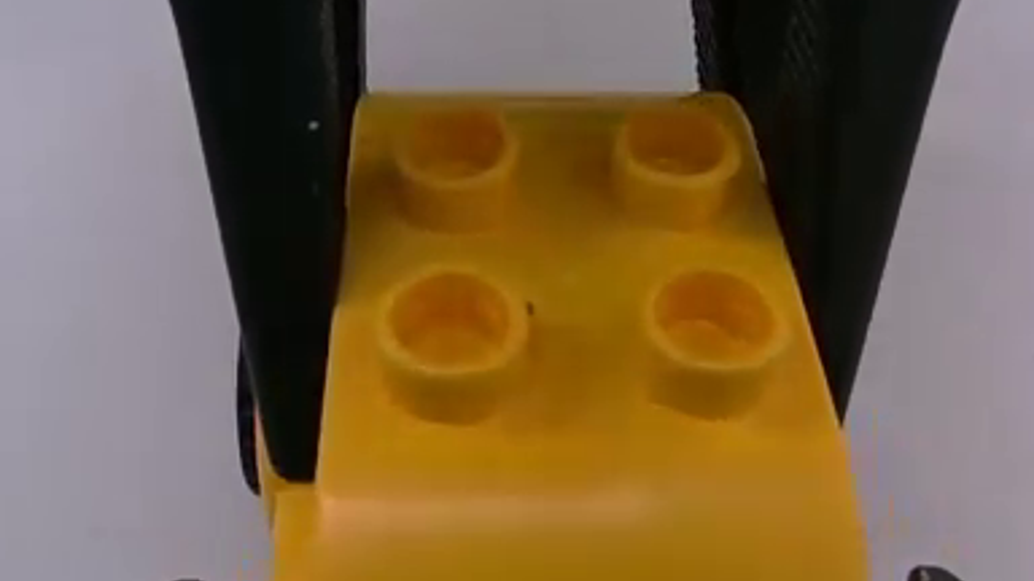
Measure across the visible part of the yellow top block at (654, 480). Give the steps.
Actual size ~ 3.3 cm
Opposite edges: (319, 480), (849, 480)
Size in pixels = 849 - 319 = 530 px
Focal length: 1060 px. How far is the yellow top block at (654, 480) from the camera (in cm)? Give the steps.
Distance = focal length * actual size / size in pixels = 1060 * 3.3 / 530 = 6.6 cm
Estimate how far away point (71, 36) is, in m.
0.188
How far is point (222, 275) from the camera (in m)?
0.150
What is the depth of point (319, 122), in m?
0.068
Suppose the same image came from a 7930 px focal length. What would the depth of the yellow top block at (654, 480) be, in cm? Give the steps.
Distance = focal length * actual size / size in pixels = 7930 * 3.3 / 530 = 49.4 cm
